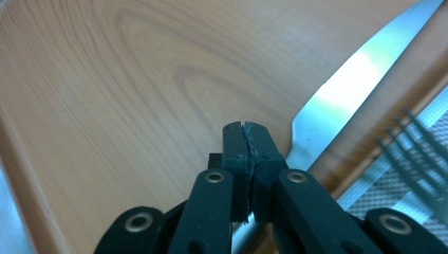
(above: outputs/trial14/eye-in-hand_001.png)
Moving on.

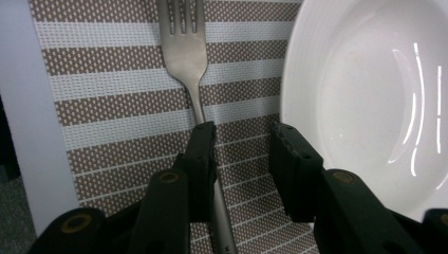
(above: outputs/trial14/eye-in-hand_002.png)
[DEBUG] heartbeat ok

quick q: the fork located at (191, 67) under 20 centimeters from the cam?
yep
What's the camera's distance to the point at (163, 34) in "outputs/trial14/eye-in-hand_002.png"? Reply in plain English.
It's 11.4 centimeters away.
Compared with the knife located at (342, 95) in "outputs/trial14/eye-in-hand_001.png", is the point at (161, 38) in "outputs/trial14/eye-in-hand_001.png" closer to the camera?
nope
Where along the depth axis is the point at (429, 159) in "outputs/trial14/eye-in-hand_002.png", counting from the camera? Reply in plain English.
The camera is 18.1 centimeters from the point at (429, 159) in "outputs/trial14/eye-in-hand_002.png".
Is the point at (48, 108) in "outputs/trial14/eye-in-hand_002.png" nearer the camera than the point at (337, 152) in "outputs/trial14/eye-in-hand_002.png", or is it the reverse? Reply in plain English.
Closer: the point at (48, 108) in "outputs/trial14/eye-in-hand_002.png"
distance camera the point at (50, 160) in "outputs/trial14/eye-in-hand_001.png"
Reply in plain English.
17.2 centimeters from the camera.
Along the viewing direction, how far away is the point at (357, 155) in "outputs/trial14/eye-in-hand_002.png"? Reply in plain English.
The point at (357, 155) in "outputs/trial14/eye-in-hand_002.png" sits about 16.8 centimeters away.
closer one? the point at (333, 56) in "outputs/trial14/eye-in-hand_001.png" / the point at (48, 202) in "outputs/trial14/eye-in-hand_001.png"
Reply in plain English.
Going with the point at (333, 56) in "outputs/trial14/eye-in-hand_001.png".
